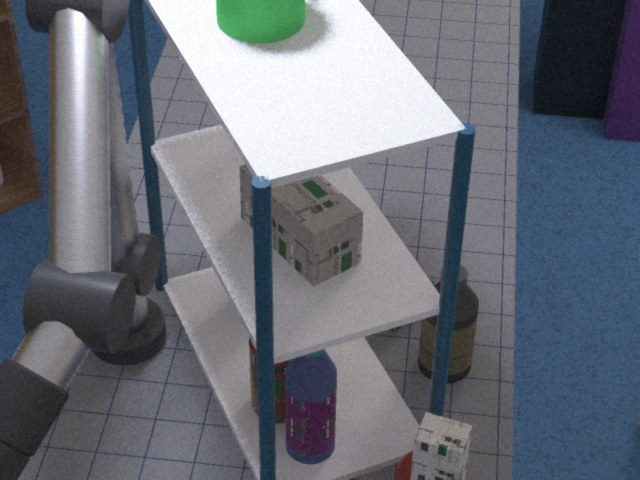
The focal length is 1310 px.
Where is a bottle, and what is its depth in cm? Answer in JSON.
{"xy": [310, 407], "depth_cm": 138.0}
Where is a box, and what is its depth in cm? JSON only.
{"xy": [310, 226], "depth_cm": 129.5}
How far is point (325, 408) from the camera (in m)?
1.389
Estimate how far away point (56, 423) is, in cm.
149.5
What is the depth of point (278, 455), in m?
1.453
